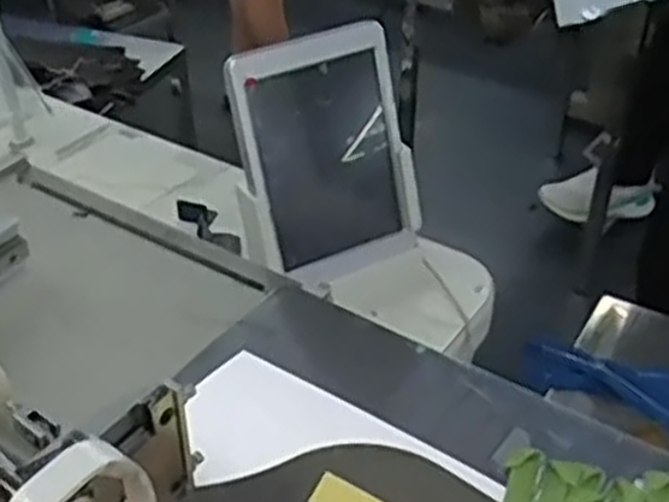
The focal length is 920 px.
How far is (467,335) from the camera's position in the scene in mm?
809

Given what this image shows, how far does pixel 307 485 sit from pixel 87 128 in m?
0.712

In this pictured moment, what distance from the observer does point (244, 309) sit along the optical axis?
25.54 inches

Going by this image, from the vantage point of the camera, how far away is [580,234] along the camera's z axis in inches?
84.43

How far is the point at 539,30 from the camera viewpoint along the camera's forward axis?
1.874 meters

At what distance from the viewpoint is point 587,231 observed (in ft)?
7.021

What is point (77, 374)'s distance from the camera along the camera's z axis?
2.030 feet

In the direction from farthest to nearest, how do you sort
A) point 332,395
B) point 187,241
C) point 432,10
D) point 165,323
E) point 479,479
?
1. point 432,10
2. point 187,241
3. point 165,323
4. point 332,395
5. point 479,479

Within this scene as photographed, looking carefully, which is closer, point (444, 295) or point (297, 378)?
point (297, 378)

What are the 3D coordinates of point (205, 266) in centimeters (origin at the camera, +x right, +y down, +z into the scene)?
(-10.0, 1.2, 70.3)

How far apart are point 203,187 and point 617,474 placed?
1.961 feet

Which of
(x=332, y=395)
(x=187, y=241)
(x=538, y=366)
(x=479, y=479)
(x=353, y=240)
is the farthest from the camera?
(x=538, y=366)

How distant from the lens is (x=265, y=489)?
524 millimetres

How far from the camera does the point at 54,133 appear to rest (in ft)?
3.582

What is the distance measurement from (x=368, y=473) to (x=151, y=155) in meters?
0.632

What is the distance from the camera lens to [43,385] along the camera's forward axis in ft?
1.999

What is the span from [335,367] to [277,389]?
0.136ft

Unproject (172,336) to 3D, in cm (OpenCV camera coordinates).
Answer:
(-11.3, 6.0, 63.8)

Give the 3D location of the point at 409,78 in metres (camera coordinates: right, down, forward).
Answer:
(0.170, -0.391, 2.096)

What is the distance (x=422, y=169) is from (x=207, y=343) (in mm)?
1540

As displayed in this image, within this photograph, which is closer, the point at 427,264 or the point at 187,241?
the point at 187,241

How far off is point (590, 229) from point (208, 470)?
173.4cm

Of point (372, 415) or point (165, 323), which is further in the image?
point (165, 323)
